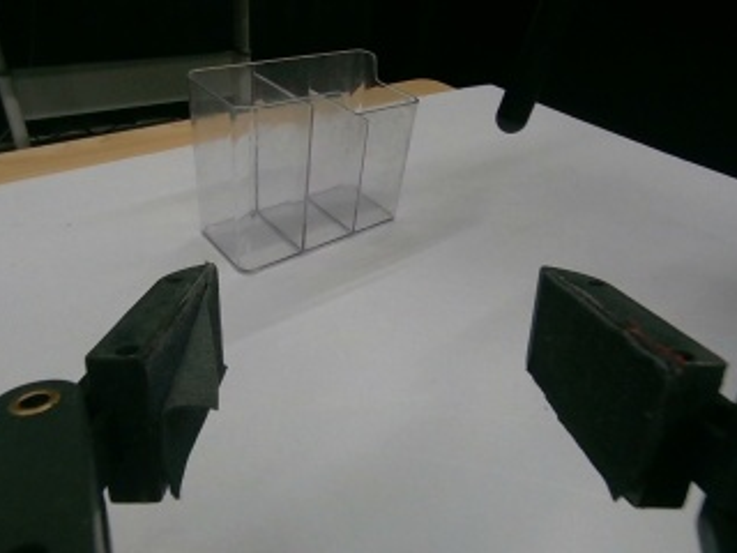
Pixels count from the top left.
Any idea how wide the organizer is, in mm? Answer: From the image, the width of the organizer is estimated at 131 mm.
